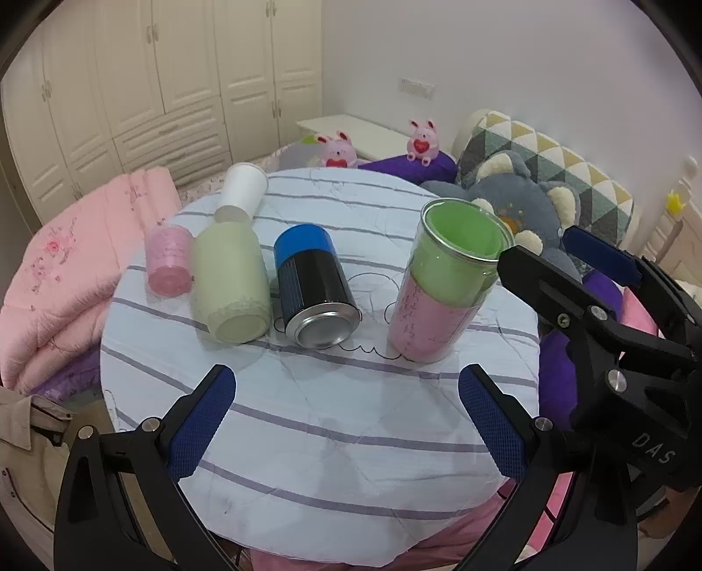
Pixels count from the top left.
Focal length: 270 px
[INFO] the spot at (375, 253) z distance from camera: 330 millimeters
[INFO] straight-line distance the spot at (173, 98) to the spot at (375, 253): 1836 millimeters
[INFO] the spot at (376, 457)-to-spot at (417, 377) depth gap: 46 millimeters
